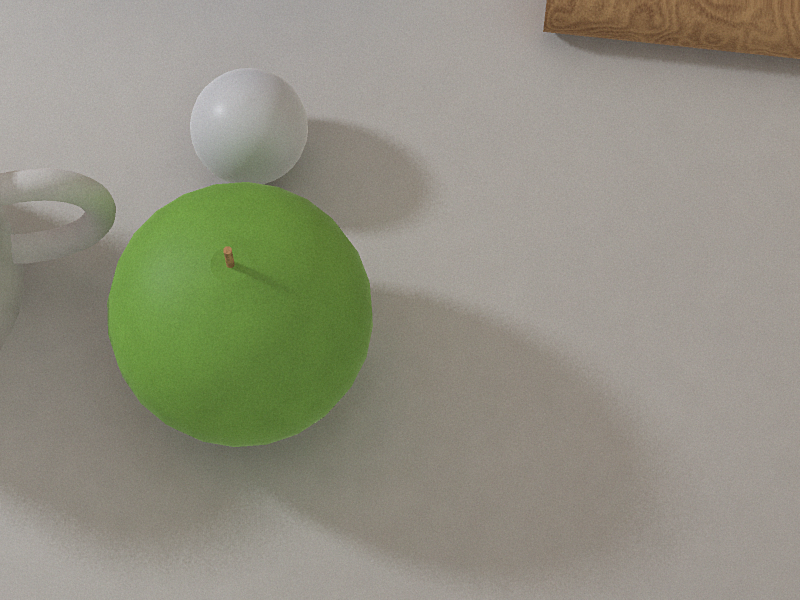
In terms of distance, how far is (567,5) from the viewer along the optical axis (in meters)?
0.685

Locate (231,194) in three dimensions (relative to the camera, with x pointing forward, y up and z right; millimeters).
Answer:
(605, 32, -52)

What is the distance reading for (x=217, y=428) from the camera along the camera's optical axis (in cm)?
60.0

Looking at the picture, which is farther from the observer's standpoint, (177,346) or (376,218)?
(376,218)

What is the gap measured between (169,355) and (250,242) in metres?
0.041

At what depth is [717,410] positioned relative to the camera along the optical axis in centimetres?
65.0

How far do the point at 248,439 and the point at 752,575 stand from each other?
0.166m

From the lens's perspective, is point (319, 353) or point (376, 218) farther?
point (376, 218)

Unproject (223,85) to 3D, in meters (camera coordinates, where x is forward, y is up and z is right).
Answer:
(0.656, 0.071, -0.059)

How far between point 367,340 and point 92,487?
0.105m

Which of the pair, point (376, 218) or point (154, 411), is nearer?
point (154, 411)

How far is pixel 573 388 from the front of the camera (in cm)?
65.3

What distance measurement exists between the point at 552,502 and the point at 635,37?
16.9 centimetres

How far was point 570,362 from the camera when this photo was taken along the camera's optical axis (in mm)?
657

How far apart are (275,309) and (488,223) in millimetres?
117

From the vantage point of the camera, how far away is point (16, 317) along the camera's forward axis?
663mm

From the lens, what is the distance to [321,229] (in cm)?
60.5

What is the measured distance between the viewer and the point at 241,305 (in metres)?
0.584

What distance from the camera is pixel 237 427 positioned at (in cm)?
59.9

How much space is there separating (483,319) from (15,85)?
18.7cm

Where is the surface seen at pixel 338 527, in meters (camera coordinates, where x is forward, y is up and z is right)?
(0.635, -0.073, -0.020)
